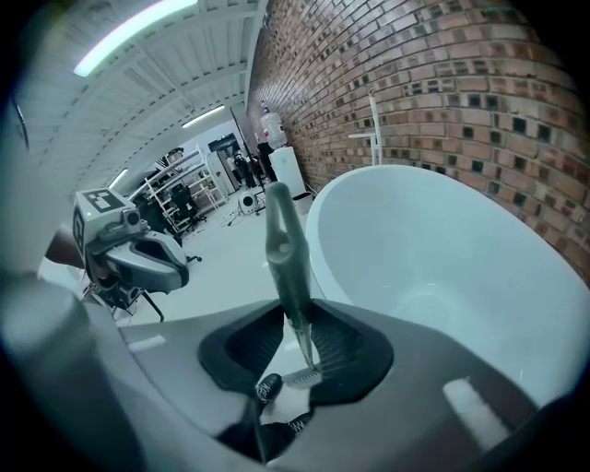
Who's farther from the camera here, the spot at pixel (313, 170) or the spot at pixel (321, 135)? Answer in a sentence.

The spot at pixel (313, 170) lies farther out.

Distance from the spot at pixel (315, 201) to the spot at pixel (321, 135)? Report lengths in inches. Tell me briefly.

42.2 inches

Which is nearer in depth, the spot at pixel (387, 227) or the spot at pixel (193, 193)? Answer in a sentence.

It's the spot at pixel (387, 227).

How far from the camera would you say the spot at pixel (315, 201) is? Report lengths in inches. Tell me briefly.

Somewhere near 16.1 inches.

